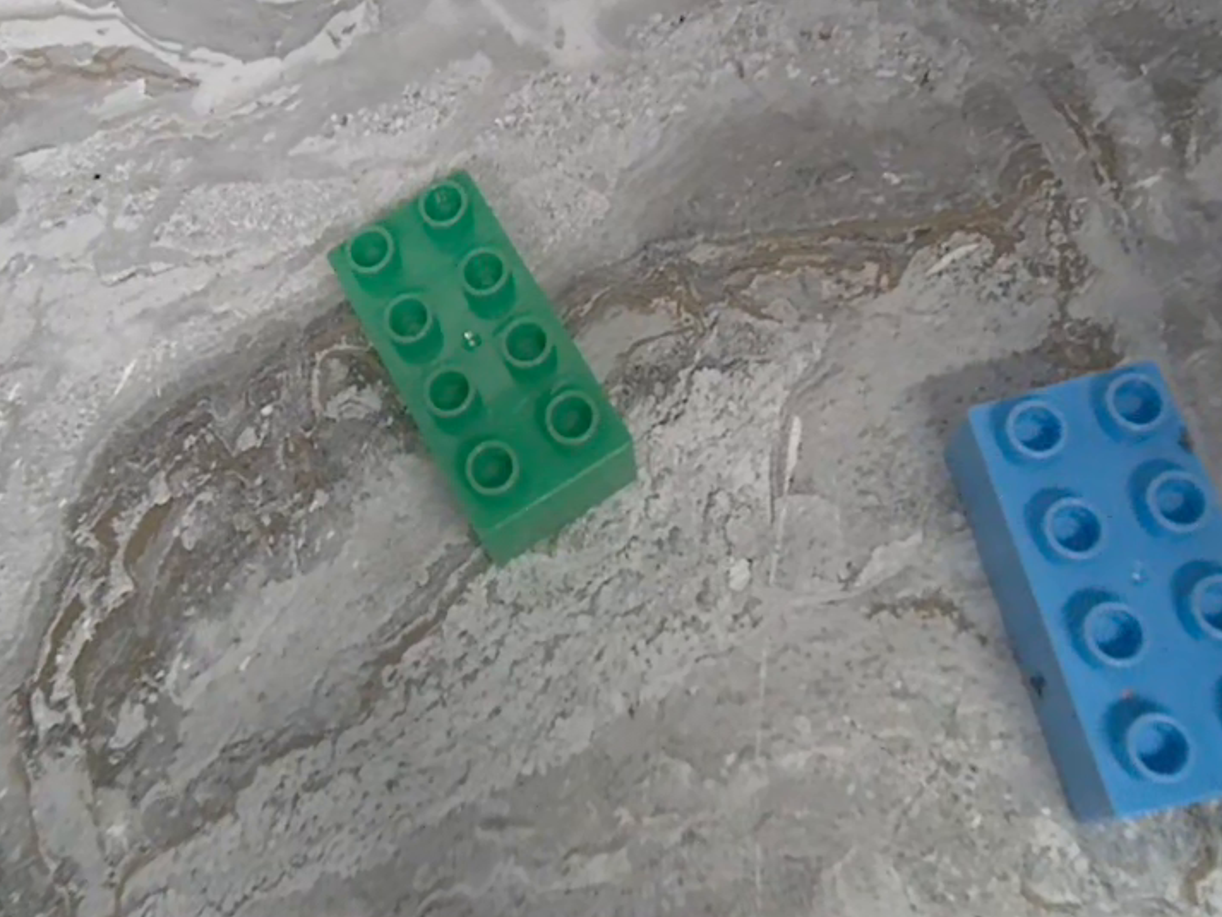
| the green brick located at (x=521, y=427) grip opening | 3.1 centimeters |
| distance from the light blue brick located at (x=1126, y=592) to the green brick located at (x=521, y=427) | 10.1 centimeters |
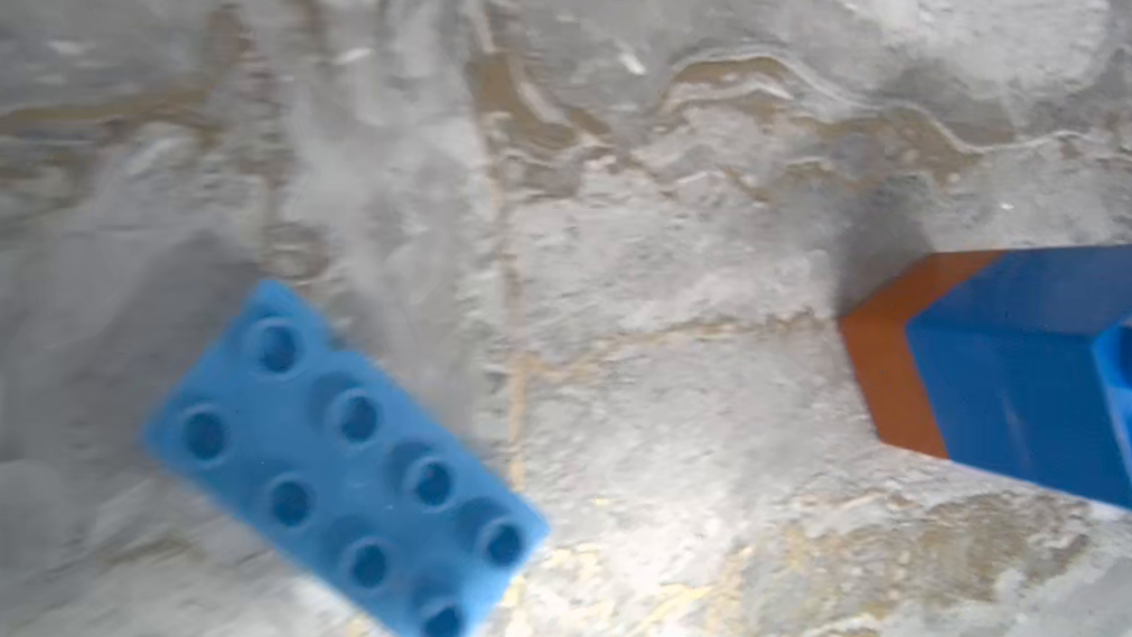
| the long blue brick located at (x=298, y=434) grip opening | 3.0 centimeters |
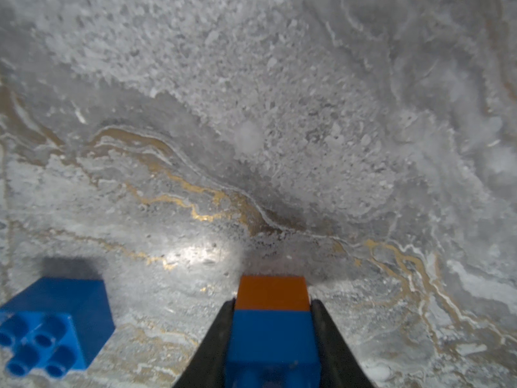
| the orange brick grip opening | 1.4 centimeters |
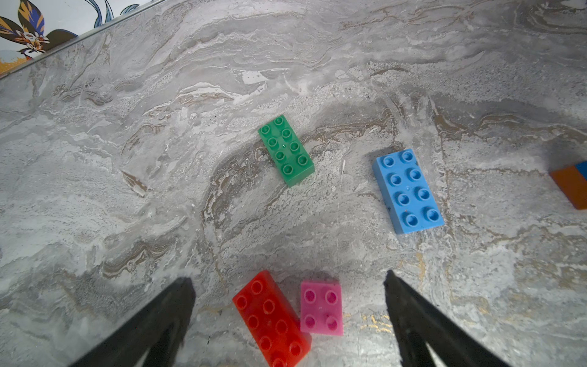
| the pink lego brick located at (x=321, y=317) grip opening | 3.1 centimeters |
